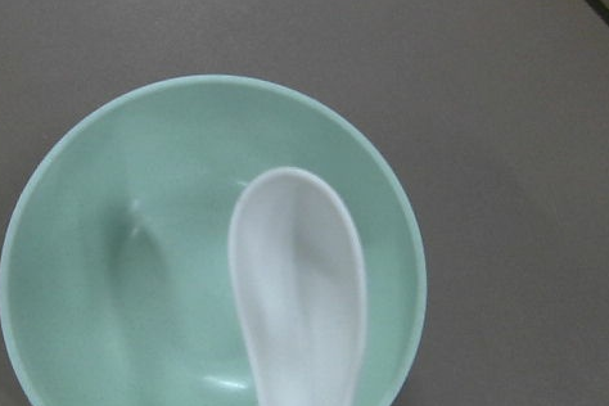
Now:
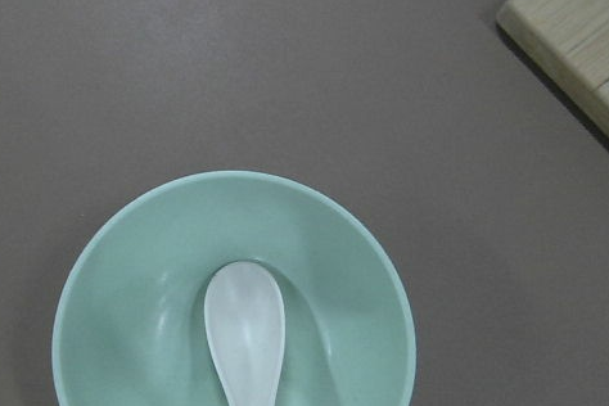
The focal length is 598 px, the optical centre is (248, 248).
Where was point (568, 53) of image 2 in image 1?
out of view
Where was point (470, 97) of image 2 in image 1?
[490, 1]
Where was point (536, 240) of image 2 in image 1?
[561, 165]
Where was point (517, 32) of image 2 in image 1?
out of view
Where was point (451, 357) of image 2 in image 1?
[464, 296]
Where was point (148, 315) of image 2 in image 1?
[120, 249]
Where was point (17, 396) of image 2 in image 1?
out of view
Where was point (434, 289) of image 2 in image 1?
[446, 220]
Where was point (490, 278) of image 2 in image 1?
[508, 207]
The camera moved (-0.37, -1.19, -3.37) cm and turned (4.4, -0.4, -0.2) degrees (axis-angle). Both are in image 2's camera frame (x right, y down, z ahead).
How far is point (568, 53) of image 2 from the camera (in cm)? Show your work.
Same point in image 1: out of view, so can't triangulate
Depth ~ 30.5 cm
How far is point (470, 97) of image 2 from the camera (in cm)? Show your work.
Same point in image 1: (490, 1)
Lens distortion: small
Without the rotation = (490, 1) rotated by (-4.4, 0.4, 0.2) degrees = (489, 53)
Disparity in y = 53 - 97 = -44 px
Pixels from centre = 53 - 248 = -195 px
Depth = (focal length * move down - pixels from centre * move ahead) / disparity = (598 * (-1.19) - (-195) * (-3.37)) / (-44) = (-711.62 - 657.15) / (-44) = -1368.77 / (-44) = 31.1 cm
